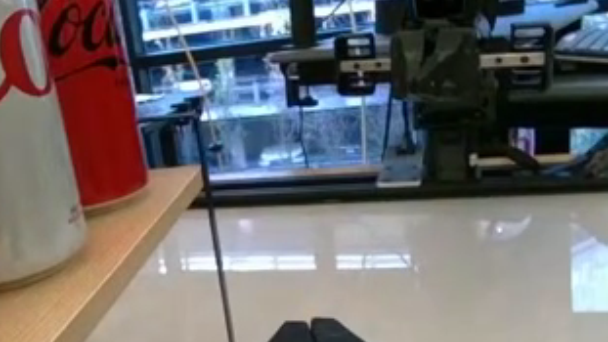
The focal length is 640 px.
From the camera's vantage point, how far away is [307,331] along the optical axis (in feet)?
0.317

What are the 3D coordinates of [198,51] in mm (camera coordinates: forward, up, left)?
(3560, 656, 596)

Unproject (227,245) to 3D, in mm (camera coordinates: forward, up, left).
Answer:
(661, -79, 82)

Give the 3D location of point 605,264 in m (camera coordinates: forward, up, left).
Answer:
(0.540, -0.078, -0.243)

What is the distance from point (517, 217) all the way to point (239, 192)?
0.331m

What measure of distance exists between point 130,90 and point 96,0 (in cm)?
4.6

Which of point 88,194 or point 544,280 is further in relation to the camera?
point 544,280

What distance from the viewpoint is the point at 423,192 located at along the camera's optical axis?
29.34 inches

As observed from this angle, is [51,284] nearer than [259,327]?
Yes

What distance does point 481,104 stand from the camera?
2.355 feet

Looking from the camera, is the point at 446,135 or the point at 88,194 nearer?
the point at 88,194

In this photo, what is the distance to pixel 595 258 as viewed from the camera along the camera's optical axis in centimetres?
55.4

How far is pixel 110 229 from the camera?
281 millimetres

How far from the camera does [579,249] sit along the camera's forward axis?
575mm

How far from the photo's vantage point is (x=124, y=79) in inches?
12.28

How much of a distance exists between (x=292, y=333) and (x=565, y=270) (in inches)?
19.33

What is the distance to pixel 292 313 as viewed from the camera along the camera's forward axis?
19.70 inches

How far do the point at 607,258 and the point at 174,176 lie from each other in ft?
1.256

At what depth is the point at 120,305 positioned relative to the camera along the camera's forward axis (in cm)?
53.7

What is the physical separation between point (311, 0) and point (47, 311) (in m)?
1.081

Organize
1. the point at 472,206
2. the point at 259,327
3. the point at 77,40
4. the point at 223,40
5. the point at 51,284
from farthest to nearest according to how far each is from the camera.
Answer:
the point at 223,40, the point at 472,206, the point at 259,327, the point at 77,40, the point at 51,284

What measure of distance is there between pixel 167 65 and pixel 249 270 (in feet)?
10.369

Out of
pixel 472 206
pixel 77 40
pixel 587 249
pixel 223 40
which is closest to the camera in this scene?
pixel 77 40
